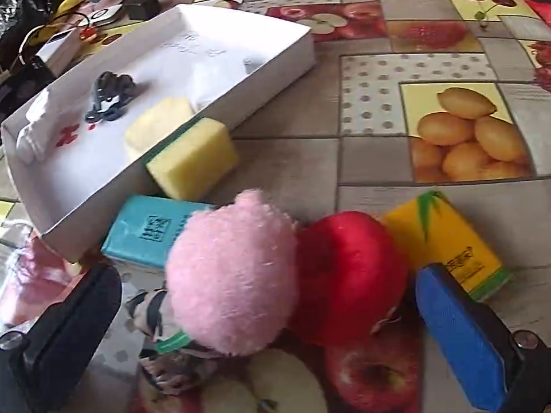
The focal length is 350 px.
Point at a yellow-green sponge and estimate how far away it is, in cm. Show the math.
Pixel: (193, 159)
Endpoints: (162, 190), (230, 135)
Span in the image = √((230 - 162)² + (190 - 135)²) = 87 px
Real span ≈ 6.2 cm
Depth = focal length × real span / span in the image = 350 × 6.2 / 87 = 24.9 cm
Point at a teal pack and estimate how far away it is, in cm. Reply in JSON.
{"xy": [153, 230], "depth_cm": 21.2}
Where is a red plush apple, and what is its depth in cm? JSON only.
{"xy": [353, 273], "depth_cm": 14.4}
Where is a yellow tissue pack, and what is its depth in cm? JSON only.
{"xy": [451, 239], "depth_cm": 16.9}
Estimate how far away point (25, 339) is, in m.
0.064
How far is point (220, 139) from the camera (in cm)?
24.6
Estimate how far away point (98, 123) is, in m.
0.357
